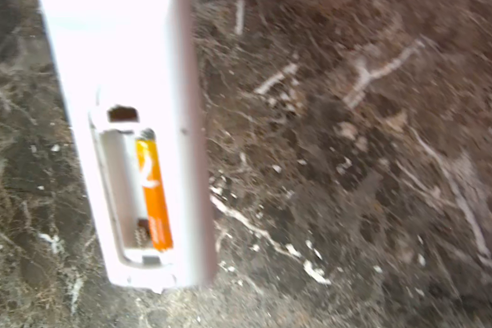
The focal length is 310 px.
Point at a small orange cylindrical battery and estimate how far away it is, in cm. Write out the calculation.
Location: (148, 158)
Endpoints: (143, 131), (163, 250)
Span in pixels = √((163 − 143)² + (250 − 131)²) = 121 px
True span ≈ 4.5 cm
Depth = focal length × true span / span in pixels = 310 × 4.5 / 121 = 11.5 cm
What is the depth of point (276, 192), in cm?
24.3
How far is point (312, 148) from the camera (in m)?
0.242
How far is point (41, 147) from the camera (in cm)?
29.9
